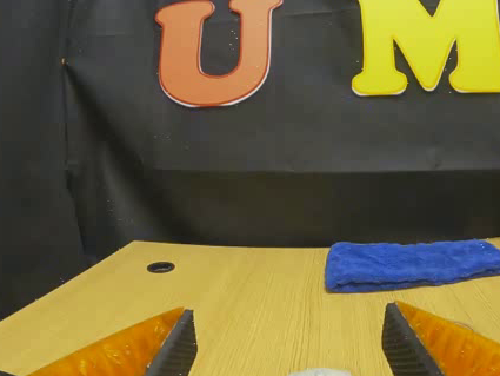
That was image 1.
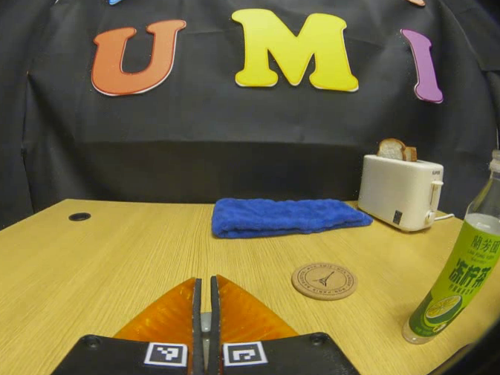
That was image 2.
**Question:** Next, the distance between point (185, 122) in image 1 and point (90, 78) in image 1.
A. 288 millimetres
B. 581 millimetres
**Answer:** A.

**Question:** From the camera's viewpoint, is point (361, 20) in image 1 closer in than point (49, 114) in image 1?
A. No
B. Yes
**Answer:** B.

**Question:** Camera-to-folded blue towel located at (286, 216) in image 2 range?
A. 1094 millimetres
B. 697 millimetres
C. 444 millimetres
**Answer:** C.

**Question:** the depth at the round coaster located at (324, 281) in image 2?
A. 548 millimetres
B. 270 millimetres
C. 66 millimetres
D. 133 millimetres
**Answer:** B.

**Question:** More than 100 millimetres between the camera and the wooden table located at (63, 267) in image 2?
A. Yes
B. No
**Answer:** A.

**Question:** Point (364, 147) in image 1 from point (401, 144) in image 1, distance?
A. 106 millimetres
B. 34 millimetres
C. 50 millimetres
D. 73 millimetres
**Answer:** D.

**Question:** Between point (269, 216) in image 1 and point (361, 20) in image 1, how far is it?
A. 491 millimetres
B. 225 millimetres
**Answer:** A.

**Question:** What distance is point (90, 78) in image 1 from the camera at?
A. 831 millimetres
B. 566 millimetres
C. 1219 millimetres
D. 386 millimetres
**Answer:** A.

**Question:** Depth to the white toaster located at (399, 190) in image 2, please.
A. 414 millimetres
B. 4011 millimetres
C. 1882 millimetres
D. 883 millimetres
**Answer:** A.

